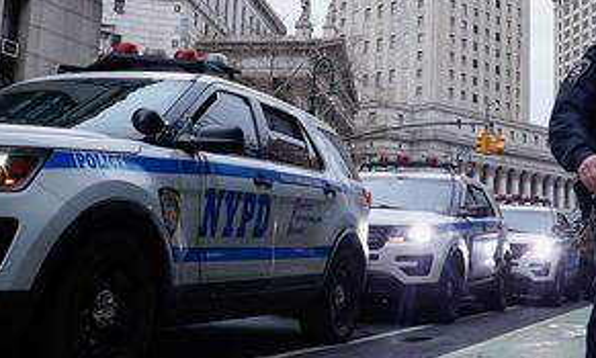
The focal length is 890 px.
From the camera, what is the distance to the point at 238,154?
6.12m

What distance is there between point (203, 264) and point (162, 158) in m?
0.79

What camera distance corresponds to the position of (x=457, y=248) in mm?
10810

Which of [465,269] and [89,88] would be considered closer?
[89,88]

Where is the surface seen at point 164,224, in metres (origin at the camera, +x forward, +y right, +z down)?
(5.24, -0.77, 0.26)

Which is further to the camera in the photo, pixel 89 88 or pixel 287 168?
pixel 287 168

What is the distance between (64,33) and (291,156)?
1972 cm

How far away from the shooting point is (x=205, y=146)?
542 centimetres

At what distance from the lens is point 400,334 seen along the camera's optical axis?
8.98 metres

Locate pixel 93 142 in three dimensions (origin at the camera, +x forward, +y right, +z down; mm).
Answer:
(4814, -1095, -202)

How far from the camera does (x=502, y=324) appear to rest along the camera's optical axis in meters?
10.9

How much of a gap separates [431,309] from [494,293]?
267 centimetres

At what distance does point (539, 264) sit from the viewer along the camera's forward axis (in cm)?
1546

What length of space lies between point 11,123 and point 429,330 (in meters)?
5.87

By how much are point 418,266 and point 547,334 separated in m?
1.57

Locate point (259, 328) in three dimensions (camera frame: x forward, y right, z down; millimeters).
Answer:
(9113, -385, 1499)

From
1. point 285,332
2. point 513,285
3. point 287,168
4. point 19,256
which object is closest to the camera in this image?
point 19,256

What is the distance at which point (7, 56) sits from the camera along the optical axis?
2360 cm

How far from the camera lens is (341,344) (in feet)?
25.7

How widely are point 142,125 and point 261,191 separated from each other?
4.78ft

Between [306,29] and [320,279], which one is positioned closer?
[320,279]

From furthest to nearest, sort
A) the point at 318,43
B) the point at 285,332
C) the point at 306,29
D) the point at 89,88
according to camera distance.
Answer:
the point at 306,29
the point at 318,43
the point at 285,332
the point at 89,88

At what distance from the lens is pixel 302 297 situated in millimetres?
7081
